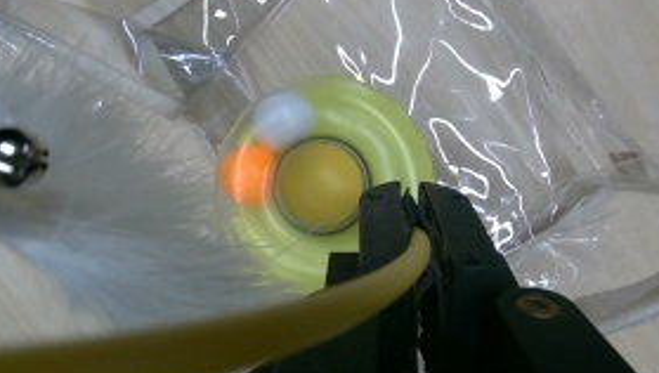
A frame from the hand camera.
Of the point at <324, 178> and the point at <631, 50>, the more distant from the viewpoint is the point at <631, 50>.
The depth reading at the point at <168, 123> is 12.0 inches.
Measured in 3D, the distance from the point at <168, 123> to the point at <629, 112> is 11.1 inches.
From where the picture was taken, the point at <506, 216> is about 12.0 inches away.
